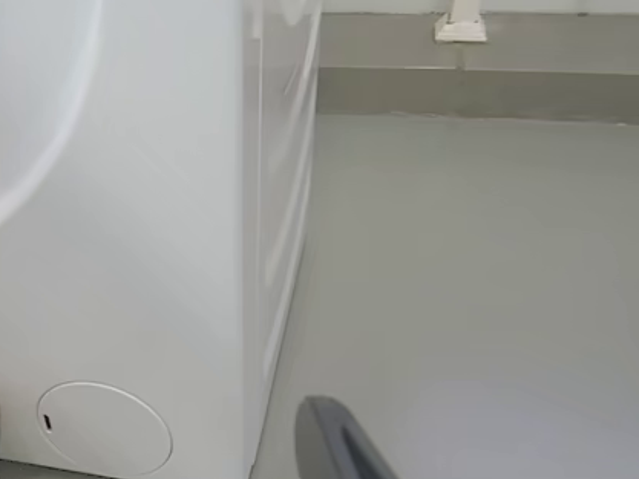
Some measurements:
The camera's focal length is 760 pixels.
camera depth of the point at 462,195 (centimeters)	97.3
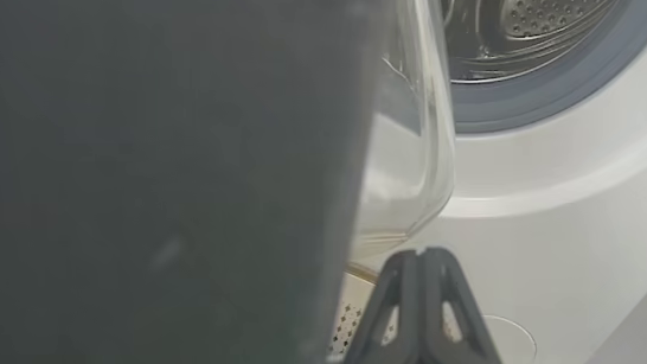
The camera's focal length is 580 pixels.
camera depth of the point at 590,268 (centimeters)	50.1
